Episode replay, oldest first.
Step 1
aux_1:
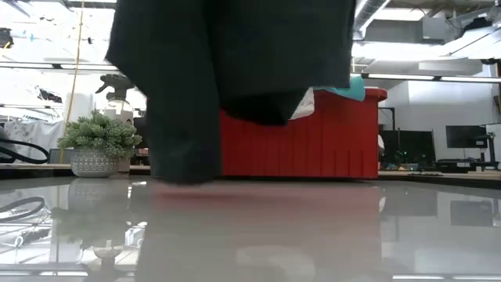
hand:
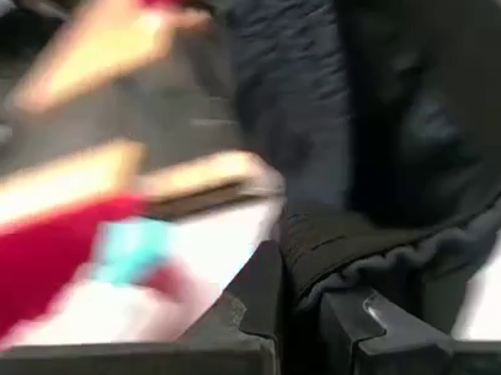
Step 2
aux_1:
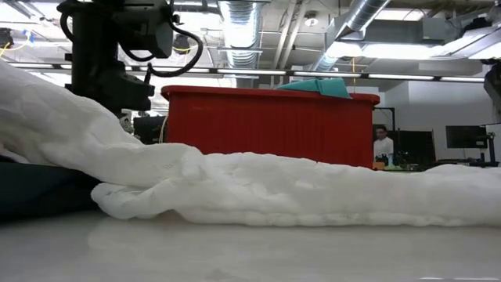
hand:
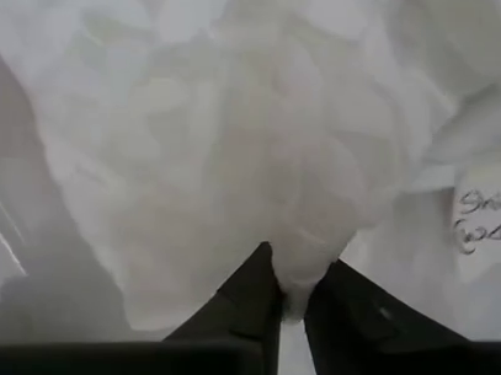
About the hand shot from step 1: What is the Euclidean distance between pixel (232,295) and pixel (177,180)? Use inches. 39.8 inches.
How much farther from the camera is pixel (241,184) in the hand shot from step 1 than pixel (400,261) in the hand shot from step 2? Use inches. 31.2 inches.
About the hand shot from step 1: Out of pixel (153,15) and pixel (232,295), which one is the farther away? Pixel (153,15).
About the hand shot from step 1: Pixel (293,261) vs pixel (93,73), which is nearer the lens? Pixel (293,261).
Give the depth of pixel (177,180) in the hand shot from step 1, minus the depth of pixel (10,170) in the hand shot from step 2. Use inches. 35.4 inches.
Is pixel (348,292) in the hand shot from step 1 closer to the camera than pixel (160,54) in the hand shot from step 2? Yep.
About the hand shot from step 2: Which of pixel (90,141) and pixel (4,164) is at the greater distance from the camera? Pixel (4,164).
